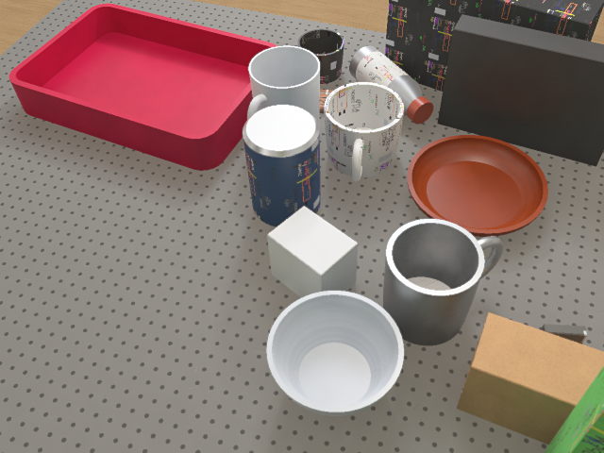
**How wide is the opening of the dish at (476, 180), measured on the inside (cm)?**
roughly 13.6 cm

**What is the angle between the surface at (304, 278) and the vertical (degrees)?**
roughly 0 degrees

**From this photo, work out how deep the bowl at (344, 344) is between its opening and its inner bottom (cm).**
roughly 4.7 cm

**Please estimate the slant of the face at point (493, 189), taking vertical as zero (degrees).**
roughly 90 degrees

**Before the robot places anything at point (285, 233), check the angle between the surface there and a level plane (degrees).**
roughly 0 degrees

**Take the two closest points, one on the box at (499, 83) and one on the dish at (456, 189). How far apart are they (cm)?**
roughly 2.5 cm

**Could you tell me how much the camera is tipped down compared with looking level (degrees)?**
roughly 49 degrees

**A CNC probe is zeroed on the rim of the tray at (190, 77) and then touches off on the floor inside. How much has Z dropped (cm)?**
roughly 4.1 cm

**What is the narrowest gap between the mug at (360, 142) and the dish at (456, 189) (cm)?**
roughly 2.2 cm

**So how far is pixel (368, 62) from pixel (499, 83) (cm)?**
roughly 16.9 cm

